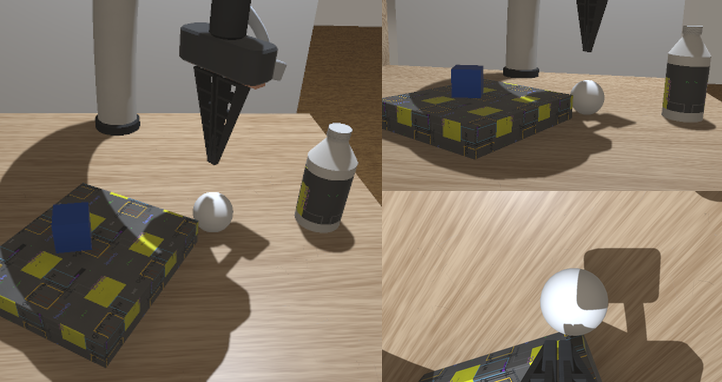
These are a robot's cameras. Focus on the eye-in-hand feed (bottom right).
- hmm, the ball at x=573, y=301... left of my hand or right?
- right
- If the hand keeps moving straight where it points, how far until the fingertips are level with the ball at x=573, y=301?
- 1.9 inches
